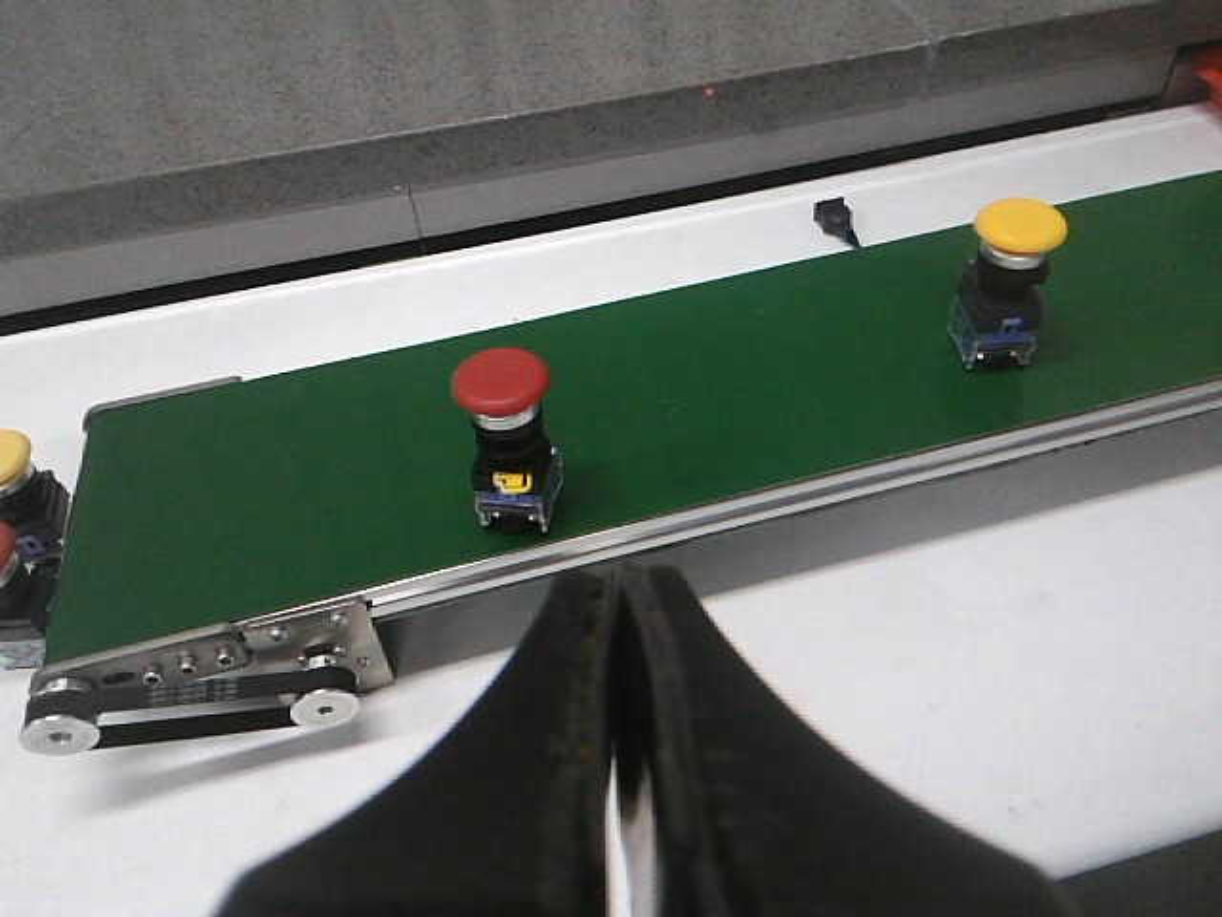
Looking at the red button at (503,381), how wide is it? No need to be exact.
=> approx. 36 mm
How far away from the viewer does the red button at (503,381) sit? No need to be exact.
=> approx. 357 mm
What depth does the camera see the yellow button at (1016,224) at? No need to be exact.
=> approx. 409 mm
